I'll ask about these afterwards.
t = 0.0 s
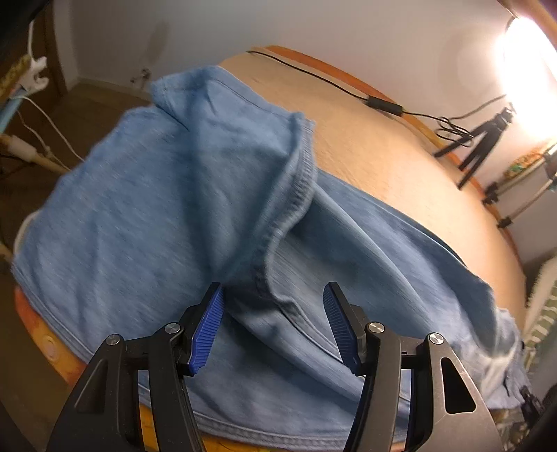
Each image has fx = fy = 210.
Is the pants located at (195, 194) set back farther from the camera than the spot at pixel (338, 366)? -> Yep.
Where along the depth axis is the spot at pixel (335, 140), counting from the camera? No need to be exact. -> Approx. 24 centimeters.
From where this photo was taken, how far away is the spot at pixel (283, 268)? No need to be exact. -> Approx. 14 centimeters.
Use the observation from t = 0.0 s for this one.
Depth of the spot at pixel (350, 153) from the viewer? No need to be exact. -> Approx. 23 centimeters.
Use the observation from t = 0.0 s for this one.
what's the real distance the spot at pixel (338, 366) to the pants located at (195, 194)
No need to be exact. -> Approx. 15 centimeters.
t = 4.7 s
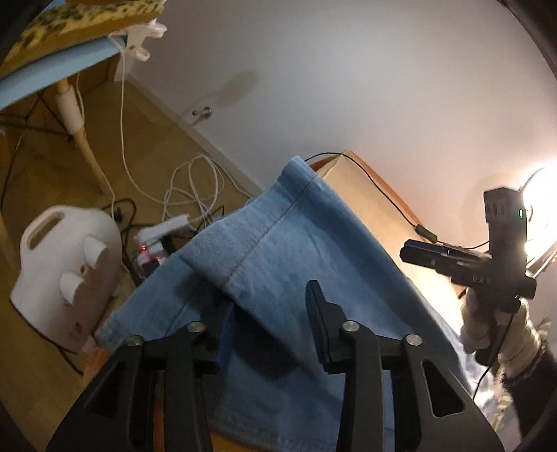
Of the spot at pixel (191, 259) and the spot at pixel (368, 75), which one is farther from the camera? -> The spot at pixel (368, 75).
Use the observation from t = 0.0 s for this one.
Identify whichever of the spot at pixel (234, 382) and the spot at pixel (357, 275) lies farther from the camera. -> The spot at pixel (357, 275).
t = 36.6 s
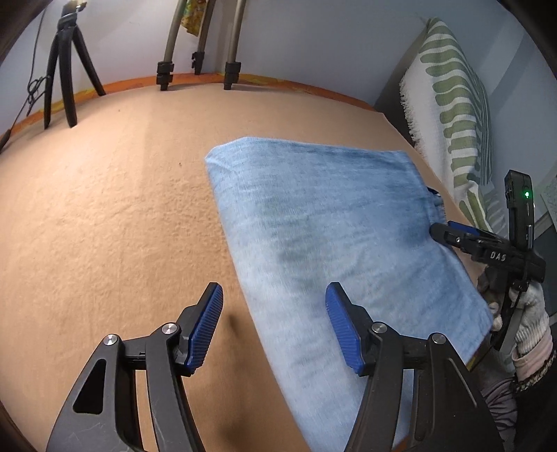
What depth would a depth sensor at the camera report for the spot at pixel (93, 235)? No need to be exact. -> Approx. 12 centimeters.
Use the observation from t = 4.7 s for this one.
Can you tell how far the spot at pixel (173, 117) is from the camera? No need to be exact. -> Approx. 76 centimeters.
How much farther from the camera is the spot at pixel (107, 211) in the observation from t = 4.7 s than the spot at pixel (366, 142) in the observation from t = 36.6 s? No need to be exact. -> 13 centimeters.
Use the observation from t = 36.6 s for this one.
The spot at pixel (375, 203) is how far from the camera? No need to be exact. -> Approx. 16 centimeters.
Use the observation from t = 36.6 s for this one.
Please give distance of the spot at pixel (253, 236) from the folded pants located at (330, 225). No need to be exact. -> Approx. 5 centimeters.
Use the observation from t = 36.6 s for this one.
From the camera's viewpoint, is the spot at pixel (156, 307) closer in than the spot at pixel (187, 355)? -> Nope.
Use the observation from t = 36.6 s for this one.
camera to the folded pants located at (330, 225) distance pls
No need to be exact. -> Approx. 14 centimeters.
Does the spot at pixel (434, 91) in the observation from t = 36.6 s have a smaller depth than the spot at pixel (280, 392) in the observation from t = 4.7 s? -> Nope.
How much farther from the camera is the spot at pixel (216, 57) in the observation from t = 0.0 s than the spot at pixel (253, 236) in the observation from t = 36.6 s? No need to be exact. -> 32 centimeters.
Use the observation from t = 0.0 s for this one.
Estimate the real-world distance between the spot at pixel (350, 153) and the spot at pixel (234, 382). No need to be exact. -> Approx. 25 centimeters.
